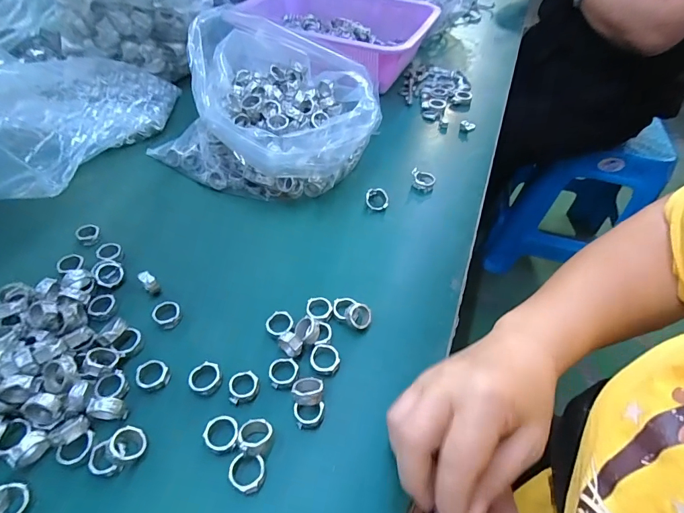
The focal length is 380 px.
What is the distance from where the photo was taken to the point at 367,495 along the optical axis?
24.1 cm

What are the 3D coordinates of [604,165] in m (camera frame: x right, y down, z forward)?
(0.644, -0.223, 0.936)

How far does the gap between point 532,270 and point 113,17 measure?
1267 millimetres

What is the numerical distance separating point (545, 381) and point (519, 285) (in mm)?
1117

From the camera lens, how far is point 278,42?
436 millimetres

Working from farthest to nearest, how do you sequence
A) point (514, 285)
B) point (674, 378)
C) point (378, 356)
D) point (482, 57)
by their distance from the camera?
1. point (514, 285)
2. point (482, 57)
3. point (378, 356)
4. point (674, 378)

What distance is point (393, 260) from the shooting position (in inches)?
14.77

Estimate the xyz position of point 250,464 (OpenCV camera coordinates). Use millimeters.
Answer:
(-58, 133, 243)

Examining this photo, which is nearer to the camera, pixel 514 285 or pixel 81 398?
pixel 81 398

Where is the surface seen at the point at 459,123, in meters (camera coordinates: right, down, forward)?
(0.161, -0.183, 0.524)

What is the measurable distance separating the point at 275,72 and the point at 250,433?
379 millimetres

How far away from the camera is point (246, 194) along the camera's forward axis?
42.6 cm

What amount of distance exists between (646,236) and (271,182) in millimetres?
328

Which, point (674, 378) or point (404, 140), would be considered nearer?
point (674, 378)

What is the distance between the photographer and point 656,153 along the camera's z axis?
0.904 m

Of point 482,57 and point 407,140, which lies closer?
point 407,140

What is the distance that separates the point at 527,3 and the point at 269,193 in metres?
0.838

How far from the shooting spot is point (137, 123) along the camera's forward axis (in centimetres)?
48.1

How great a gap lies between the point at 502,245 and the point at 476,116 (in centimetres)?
71.8

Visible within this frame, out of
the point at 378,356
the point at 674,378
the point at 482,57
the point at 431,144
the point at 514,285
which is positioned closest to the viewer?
the point at 674,378

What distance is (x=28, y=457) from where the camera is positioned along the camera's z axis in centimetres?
24.2

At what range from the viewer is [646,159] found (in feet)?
2.938

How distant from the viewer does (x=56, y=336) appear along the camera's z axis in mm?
289
